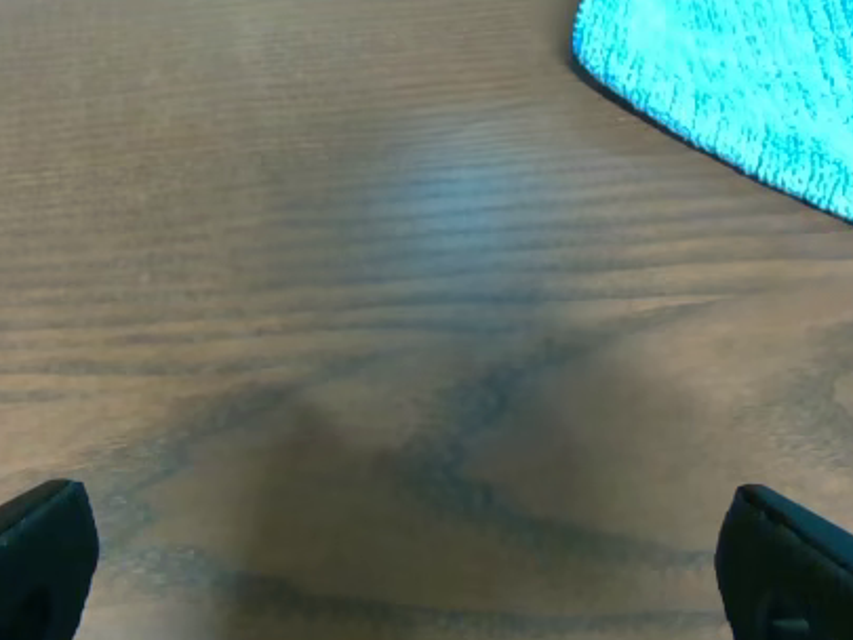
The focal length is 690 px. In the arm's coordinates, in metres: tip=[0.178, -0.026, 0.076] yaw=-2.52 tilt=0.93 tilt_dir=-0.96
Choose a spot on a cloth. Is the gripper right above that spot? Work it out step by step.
Cloth: at (828, 32)
Spot straight below the gripper: (393, 567)
Error right in the picture: about 0.163 m
Error up in the picture: about 0.187 m
Picture right, in the arm's axes = (cos(yaw), sin(yaw)) = (cos(-2.52), sin(-2.52)) = (-0.813, -0.582)
Picture up, in the arm's axes = (-sin(yaw), cos(yaw)) = (0.582, -0.813)
Move = error right * picture right + error up * picture up = 0.163 * (-0.813, -0.582) + 0.187 * (0.582, -0.813) = (-0.024, -0.247) m
Goal = tip + move = (0.178, -0.026) + (-0.024, -0.247) = (0.154, -0.273) m
Length of the move = sqrt((-0.024)^2 + (-0.247)^2) = 0.248 m
Lined up (within 0.02 m)? 0.248 >= 0.02, so no
